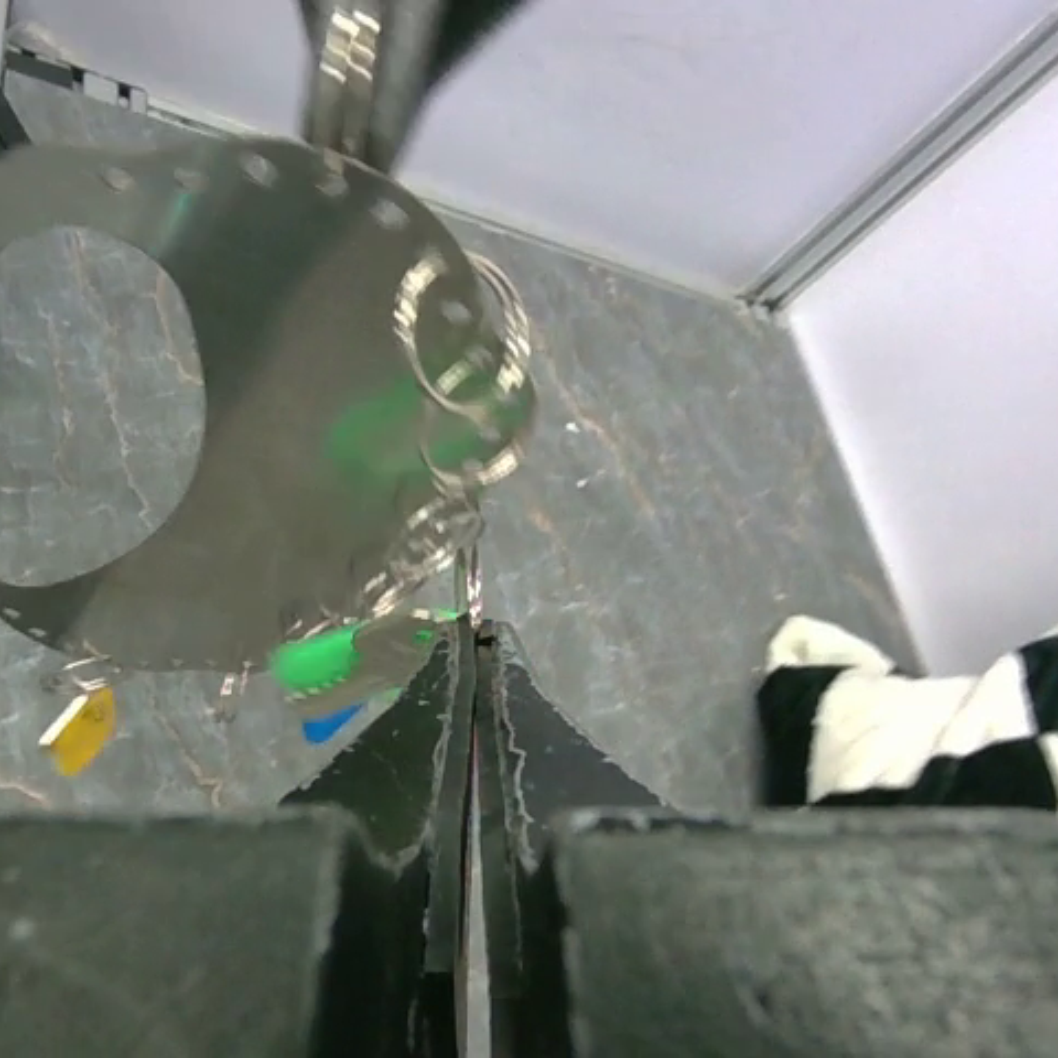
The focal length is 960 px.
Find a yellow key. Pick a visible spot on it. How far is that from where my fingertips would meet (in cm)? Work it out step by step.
Where the fingertips would meet: pixel (476, 639), depth ≈ 15.0 cm
Yellow key: pixel (80, 732), depth ≈ 39.8 cm
Ahead = object depth − fingertip depth = 39.8 − 15.0 = 24.8 cm
Right of the fingertips ≈ -16.9 cm
Down from the fingertips ≈ 6.7 cm
Total distance = √(ahead² + right² + down²) = √(24.8² + (-16.9)² + 6.7²) = 30.7 cm
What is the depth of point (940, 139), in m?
0.830
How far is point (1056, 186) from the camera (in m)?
0.763
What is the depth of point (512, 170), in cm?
80.3
